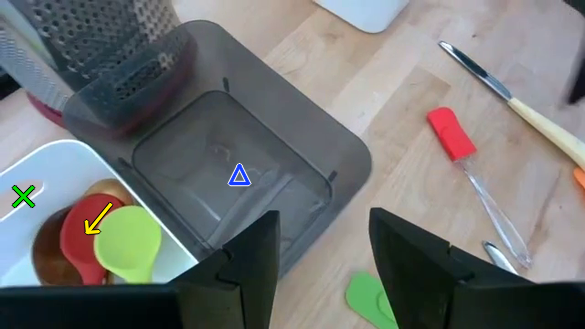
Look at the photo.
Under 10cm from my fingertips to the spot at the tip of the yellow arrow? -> No.
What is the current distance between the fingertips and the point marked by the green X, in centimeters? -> 21.5cm.
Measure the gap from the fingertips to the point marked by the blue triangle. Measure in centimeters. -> 17.9cm.
